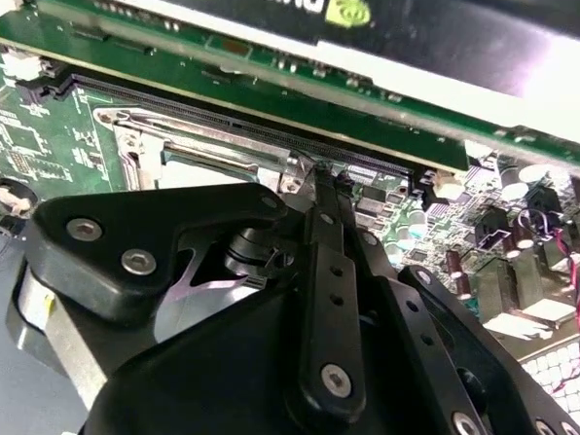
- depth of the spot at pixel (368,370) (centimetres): 8
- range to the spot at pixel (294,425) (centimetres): 6
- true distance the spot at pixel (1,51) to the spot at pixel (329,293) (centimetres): 15
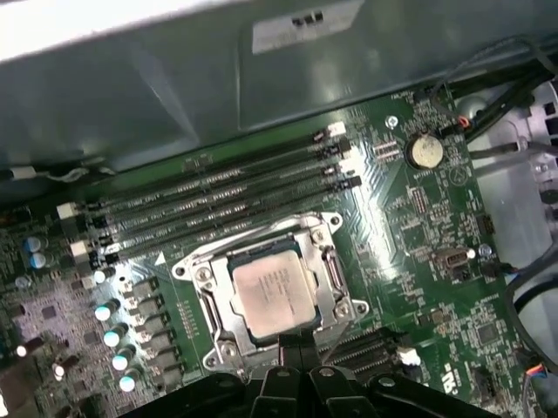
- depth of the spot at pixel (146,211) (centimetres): 19
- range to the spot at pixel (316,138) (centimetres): 20
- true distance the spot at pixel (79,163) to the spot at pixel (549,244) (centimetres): 30
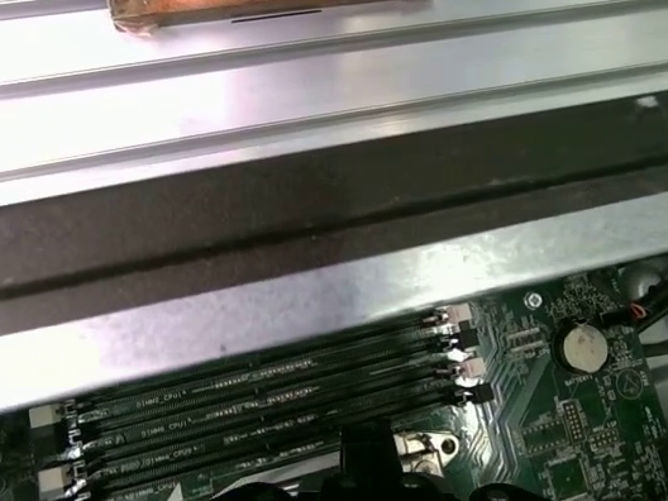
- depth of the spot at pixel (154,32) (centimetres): 23
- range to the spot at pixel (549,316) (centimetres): 21
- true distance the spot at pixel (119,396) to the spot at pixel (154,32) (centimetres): 16
